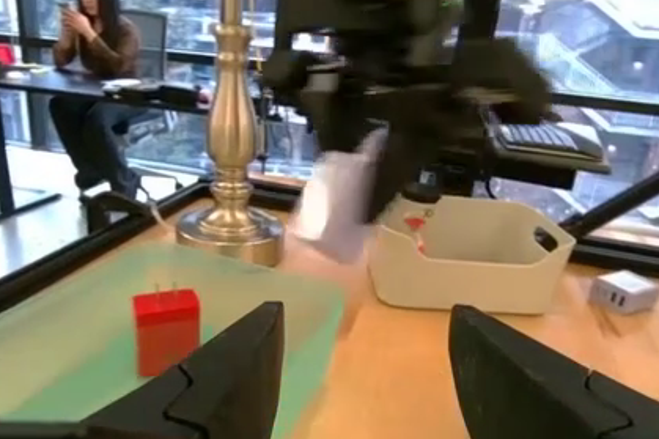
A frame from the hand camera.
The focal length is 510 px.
Looking down the gripper's axis, the fingertips are behind the green tray seen at x=38, y=365 by 21.4 cm.
Pointing the fingers straight at the green tray seen at x=38, y=365 calls for a shift of 21.2 cm left and 15.7 cm down.
The distance between the lens and the red block seen at x=167, y=310 is 36.8 cm.
In this image, the red block seen at x=167, y=310 sits on the gripper's left.
